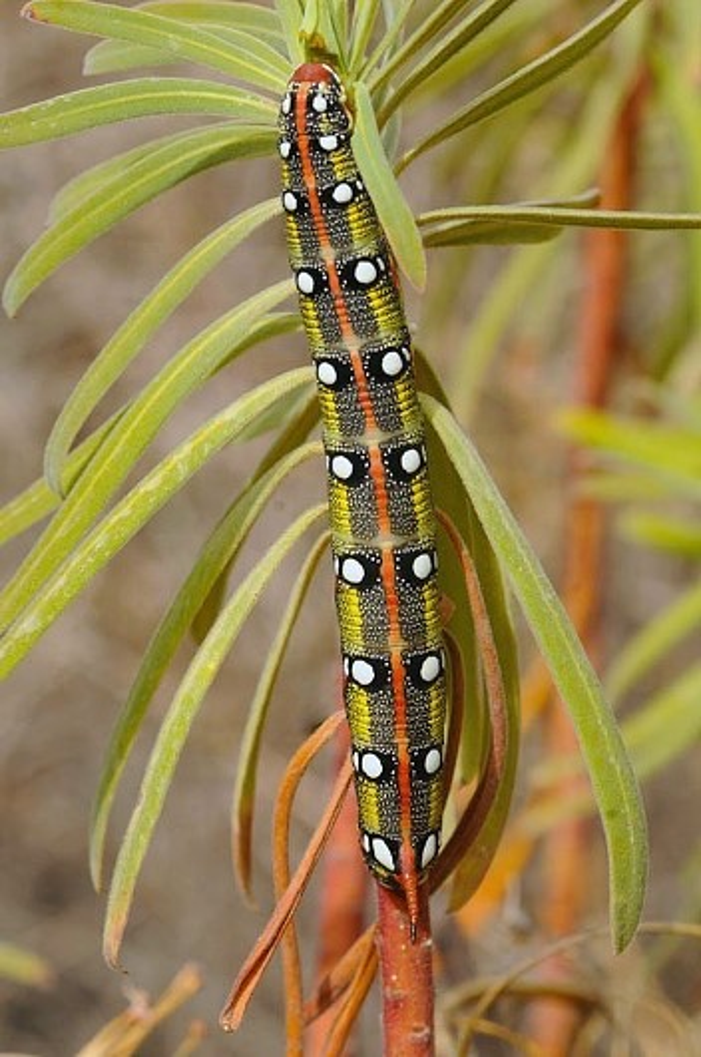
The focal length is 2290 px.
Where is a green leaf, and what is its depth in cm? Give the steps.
Pixel: (568, 681)
Endpoints: (429, 399), (632, 936)
Size in pixels = √((632 - 429)² + (936 - 399)²) = 574 px
Physical size ≈ 4.8 cm
Depth = focal length × physical size / size in pixels = 2290 × 4.8 / 574 = 19.1 cm
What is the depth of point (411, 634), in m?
0.192
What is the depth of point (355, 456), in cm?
19.0
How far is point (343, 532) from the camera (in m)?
0.191
